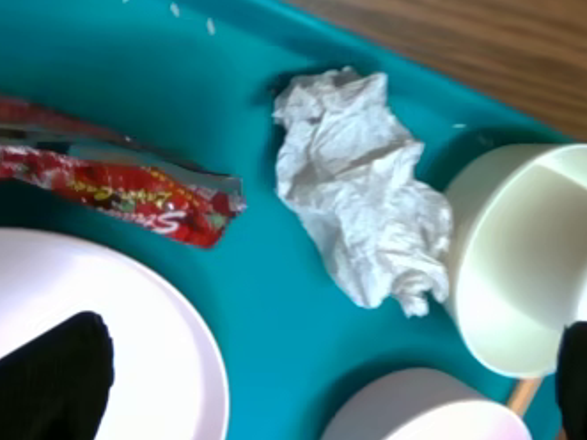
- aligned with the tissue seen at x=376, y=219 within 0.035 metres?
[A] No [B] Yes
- [A]
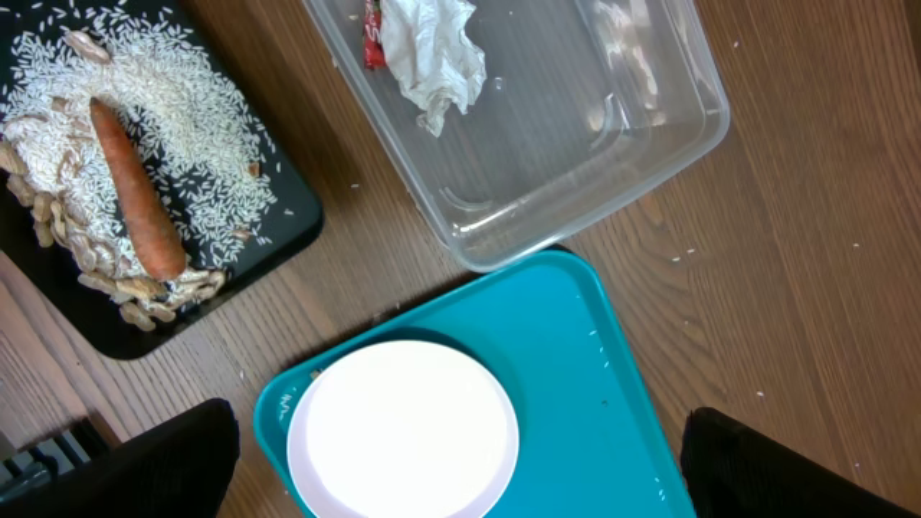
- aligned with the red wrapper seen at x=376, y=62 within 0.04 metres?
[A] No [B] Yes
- [A]
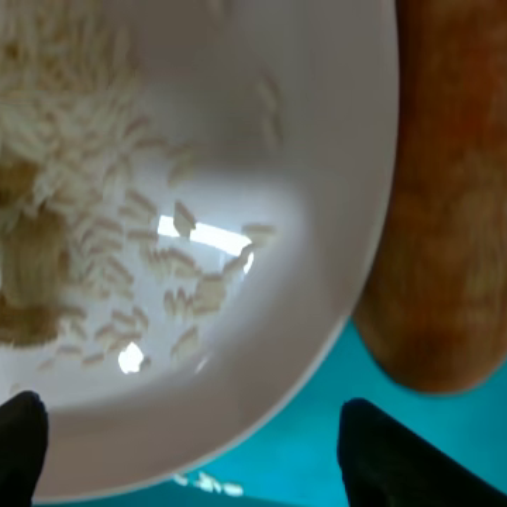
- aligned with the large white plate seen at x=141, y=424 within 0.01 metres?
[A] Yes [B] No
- [B]
